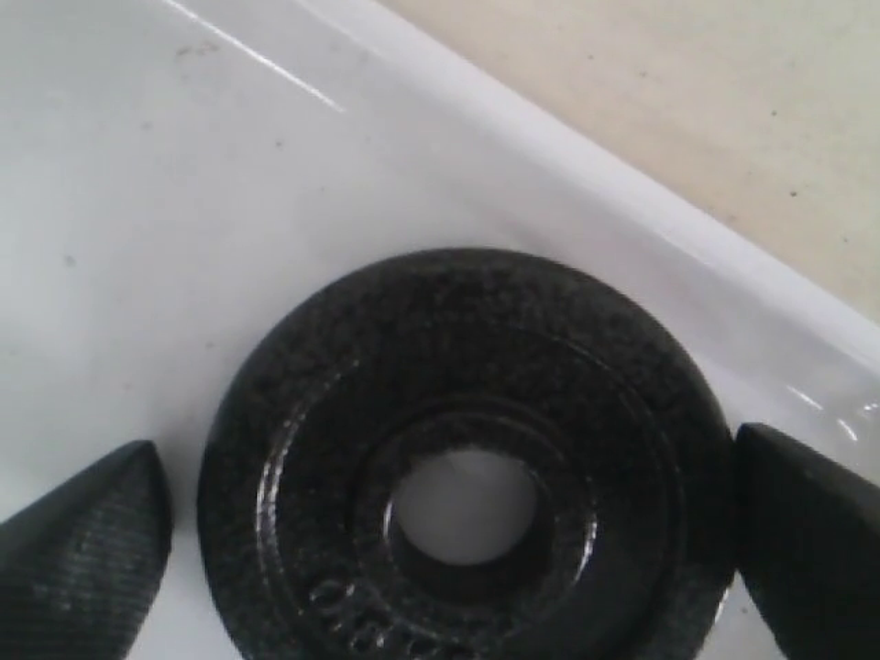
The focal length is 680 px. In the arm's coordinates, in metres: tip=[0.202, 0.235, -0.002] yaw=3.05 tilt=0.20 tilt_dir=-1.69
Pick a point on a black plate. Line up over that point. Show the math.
Black plate: at (345, 414)
Going straight down, the gripper lands at: (446, 490)
Error right in the picture ≈ -0.017 m
Error up in the picture ≈ 0.018 m
Picture right, in the arm's axes = (cos(yaw), sin(yaw)) = (cos(3.05), sin(3.05)) = (-0.996, 0.091)
Picture up, in the arm's axes = (-sin(yaw), cos(yaw)) = (-0.091, -0.996)
Move = error right * picture right + error up * picture up = -0.017 * (-0.996, 0.091) + 0.018 * (-0.091, -0.996) = (0.015, -0.019) m
Target = tip + move = (0.202, 0.235) + (0.015, -0.019) = (0.217, 0.216) m
Length of the move = sqrt(0.015^2 + (-0.019)^2) = 0.024 m
Lined up to begin with (within 0.02 m)? 0.024 >= 0.02, so no
